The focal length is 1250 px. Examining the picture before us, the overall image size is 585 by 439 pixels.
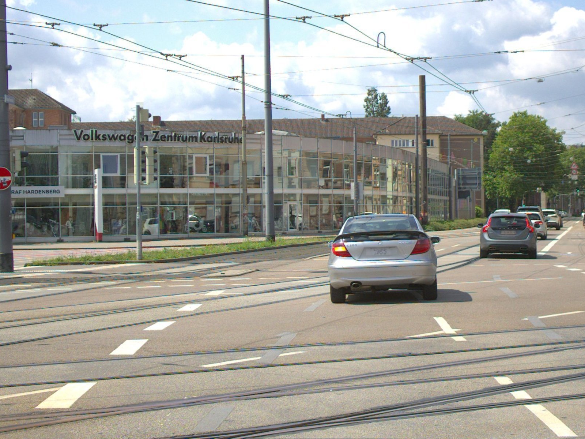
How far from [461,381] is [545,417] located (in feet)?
6.83

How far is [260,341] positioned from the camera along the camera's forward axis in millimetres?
13969

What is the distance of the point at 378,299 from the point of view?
64.1ft

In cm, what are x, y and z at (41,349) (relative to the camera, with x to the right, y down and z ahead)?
(-272, 140, 1363)

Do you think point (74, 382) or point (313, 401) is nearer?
point (313, 401)

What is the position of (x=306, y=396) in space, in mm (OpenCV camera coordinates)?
(107, 1378, 9816)

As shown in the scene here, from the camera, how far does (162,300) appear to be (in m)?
21.0

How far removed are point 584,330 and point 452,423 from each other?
661 centimetres

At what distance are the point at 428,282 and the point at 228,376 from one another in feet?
26.7

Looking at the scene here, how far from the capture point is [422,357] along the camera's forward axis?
1229cm

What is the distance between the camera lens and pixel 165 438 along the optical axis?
26.7 feet

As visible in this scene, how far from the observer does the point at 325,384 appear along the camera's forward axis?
1052 centimetres

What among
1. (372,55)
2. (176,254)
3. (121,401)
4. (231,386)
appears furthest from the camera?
(176,254)

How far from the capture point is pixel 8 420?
29.5 feet

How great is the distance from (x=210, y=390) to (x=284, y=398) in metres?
0.78

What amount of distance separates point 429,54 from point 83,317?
17.9m

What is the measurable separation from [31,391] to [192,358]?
242 cm

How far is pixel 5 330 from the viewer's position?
15968mm

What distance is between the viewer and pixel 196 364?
1207cm

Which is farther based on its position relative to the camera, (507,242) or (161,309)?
(507,242)

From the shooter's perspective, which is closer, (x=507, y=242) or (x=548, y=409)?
(x=548, y=409)

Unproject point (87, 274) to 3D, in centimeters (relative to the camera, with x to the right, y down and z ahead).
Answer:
(-495, 132, 3033)

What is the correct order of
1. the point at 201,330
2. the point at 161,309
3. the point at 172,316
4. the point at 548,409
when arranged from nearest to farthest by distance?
the point at 548,409 → the point at 201,330 → the point at 172,316 → the point at 161,309
